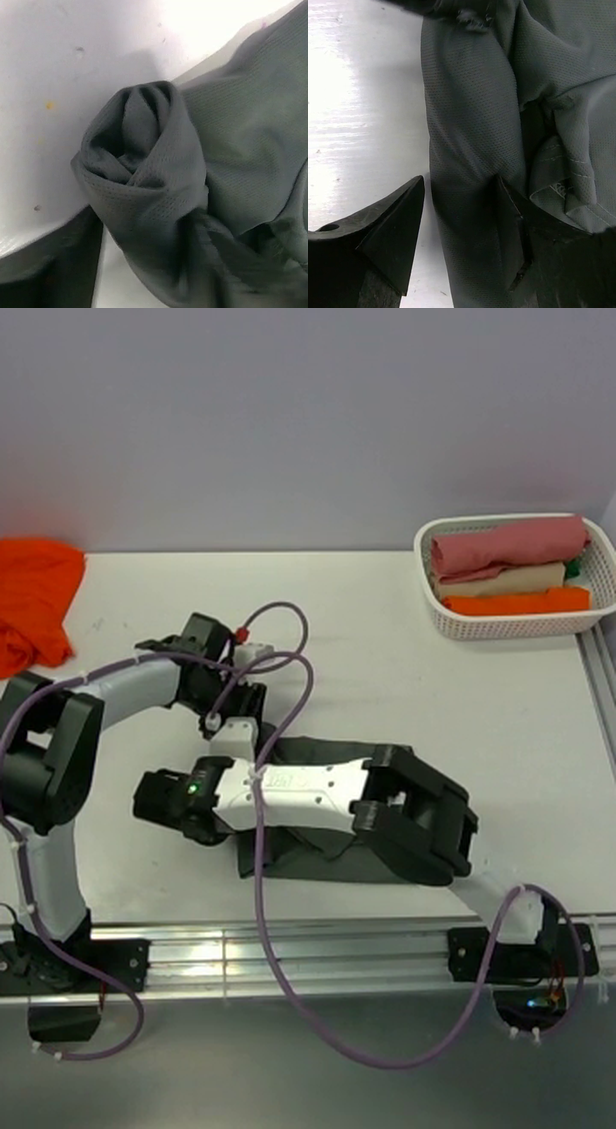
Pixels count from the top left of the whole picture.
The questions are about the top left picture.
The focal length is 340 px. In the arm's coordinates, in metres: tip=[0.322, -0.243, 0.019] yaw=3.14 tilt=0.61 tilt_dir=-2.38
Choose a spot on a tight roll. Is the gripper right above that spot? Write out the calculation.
Tight roll: at (139, 157)
Where the gripper would land: (141, 208)
Offset right in the image ~ -0.007 m
Offset up in the image ~ 0.033 m
Image right, in the arm's axes = (cos(yaw), sin(yaw)) = (cos(3.14), sin(3.14)) = (-1.000, 0.002)
Image up, in the arm's axes = (-sin(yaw), cos(yaw)) = (-0.002, -1.000)
Move = offset right * image right + offset up * image up = -0.007 * (-1.000, 0.002) + 0.033 * (-0.002, -1.000) = (0.007, -0.033) m
Target = tip + move = (0.322, -0.243) + (0.007, -0.033) = (0.329, -0.276) m
Length of the move = sqrt(0.007**2 + (-0.033)**2) = 0.034 m
Lined up (within 0.02 m)? 0.034 >= 0.02, so no
